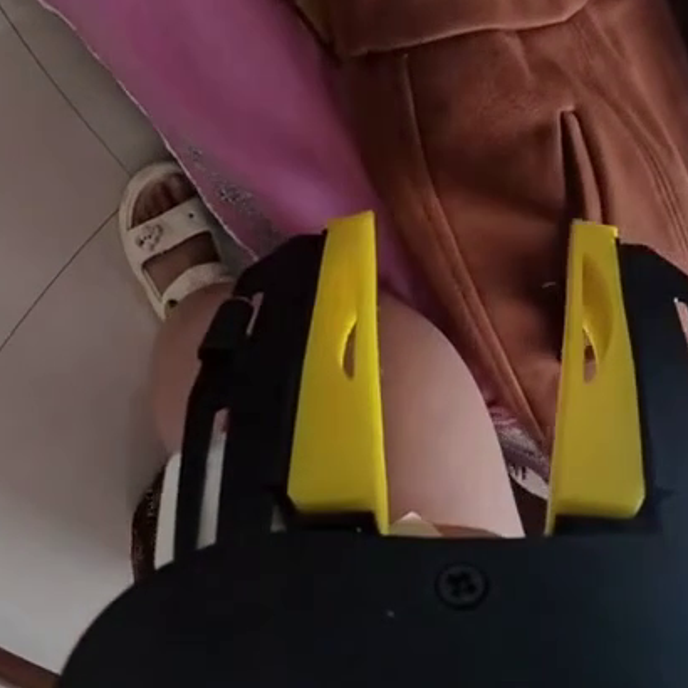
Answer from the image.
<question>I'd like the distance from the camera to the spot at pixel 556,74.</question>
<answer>about 16.1 cm</answer>
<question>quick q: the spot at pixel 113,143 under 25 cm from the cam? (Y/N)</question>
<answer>N</answer>
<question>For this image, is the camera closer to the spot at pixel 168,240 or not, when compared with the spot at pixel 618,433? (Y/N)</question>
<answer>N</answer>
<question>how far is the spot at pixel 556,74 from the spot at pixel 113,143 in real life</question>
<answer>about 56.5 cm</answer>
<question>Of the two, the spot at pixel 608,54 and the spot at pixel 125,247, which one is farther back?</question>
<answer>the spot at pixel 125,247</answer>
